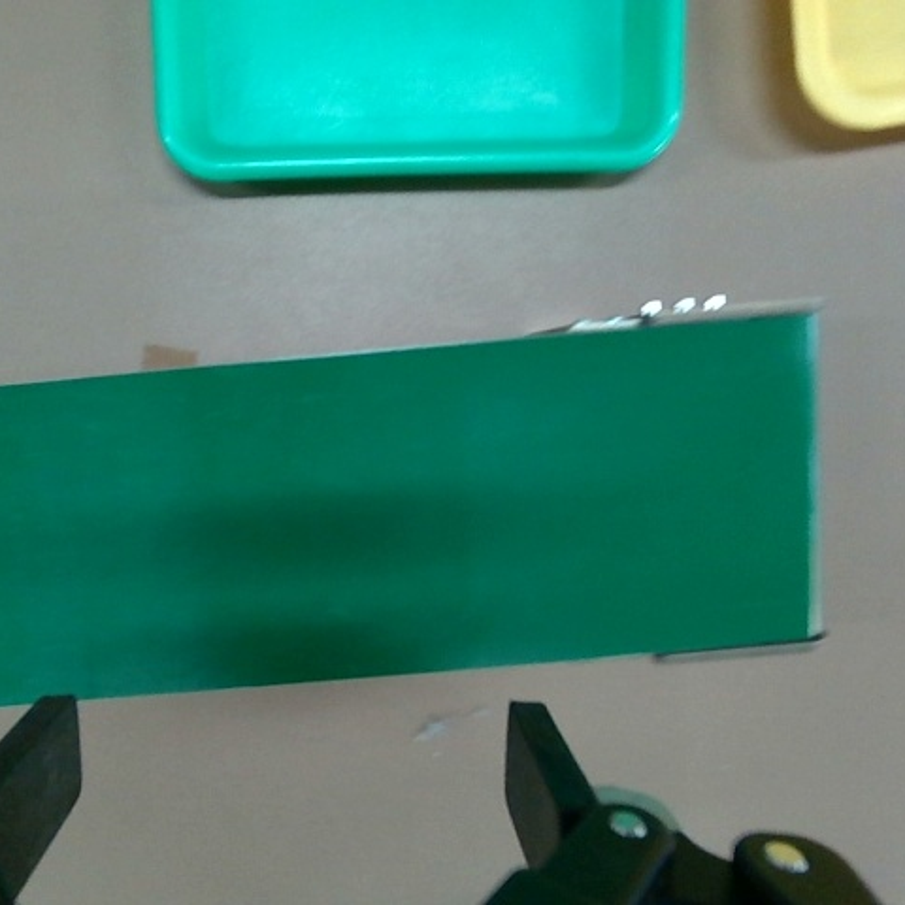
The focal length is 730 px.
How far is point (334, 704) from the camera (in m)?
0.410
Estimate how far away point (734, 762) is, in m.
0.412
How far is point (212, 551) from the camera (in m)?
0.328
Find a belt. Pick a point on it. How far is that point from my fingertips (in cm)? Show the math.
Where the fingertips would meet: at (300, 721), depth ≈ 16.4 cm
Belt: at (268, 528), depth ≈ 32.7 cm
Forward = object depth - fingertip depth = 32.7 - 16.4 = 16.3 cm
Right of the fingertips ≈ -2.5 cm
Down from the fingertips ≈ -2.7 cm
Straight-line distance = √(forward² + right² + down²) = √(16.3² + (-2.5)² + (-2.7)²) = 16.7 cm
